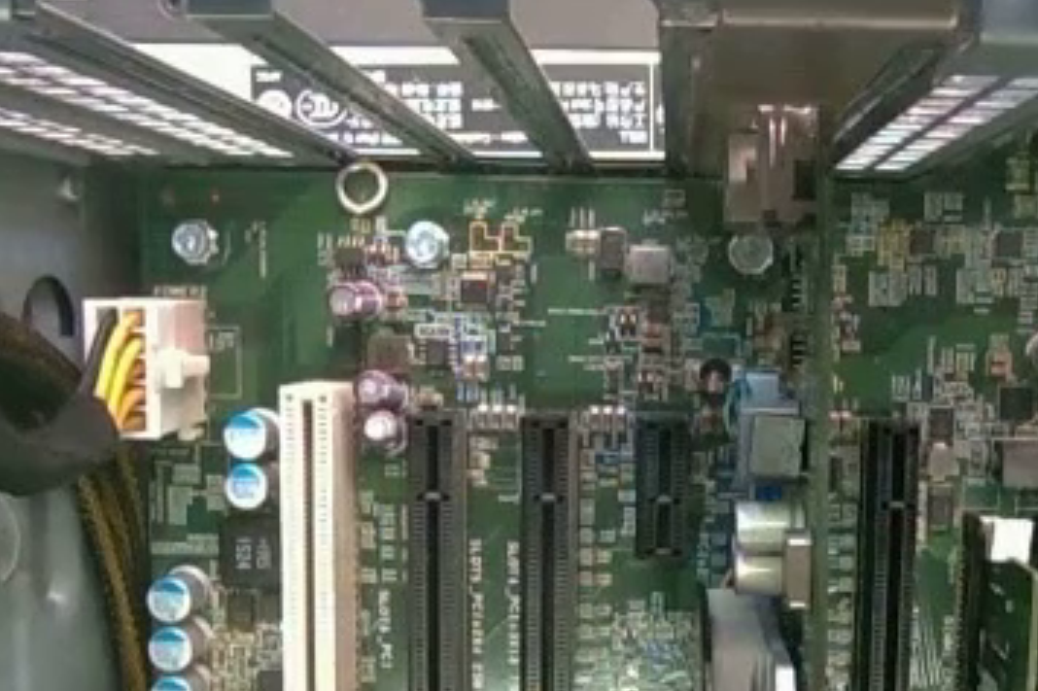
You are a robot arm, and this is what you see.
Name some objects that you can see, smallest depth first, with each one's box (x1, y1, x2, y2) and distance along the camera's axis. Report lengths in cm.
cylindrical capacitor: [222, 408, 280, 461], 20.2 cm
cylindrical capacitor: [146, 566, 213, 624], 20.5 cm
cylindrical capacitor: [146, 618, 213, 674], 20.6 cm

